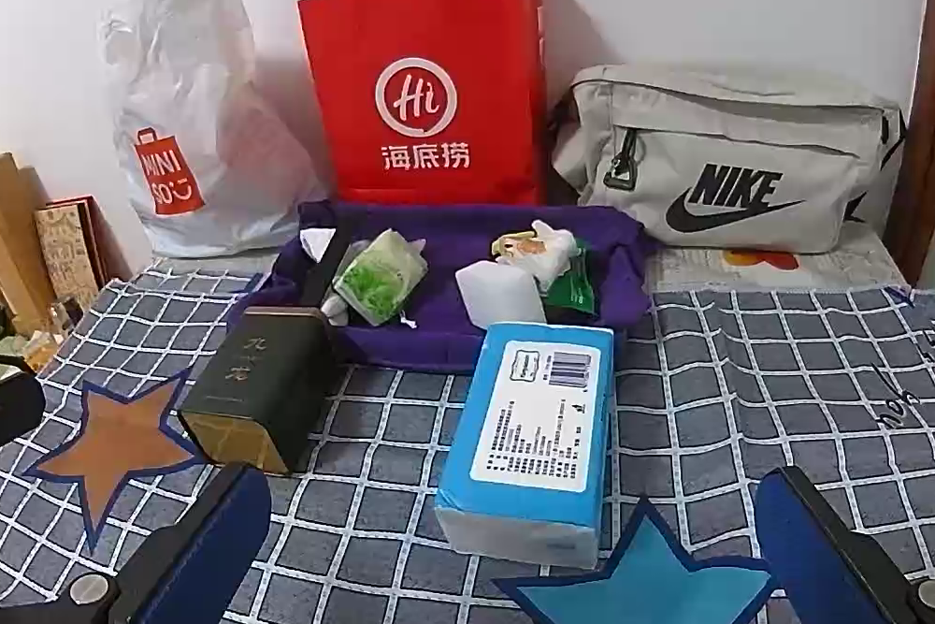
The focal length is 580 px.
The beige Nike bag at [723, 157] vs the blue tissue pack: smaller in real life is the blue tissue pack.
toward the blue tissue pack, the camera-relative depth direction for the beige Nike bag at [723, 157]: closer
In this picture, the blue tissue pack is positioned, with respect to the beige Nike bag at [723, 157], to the left.
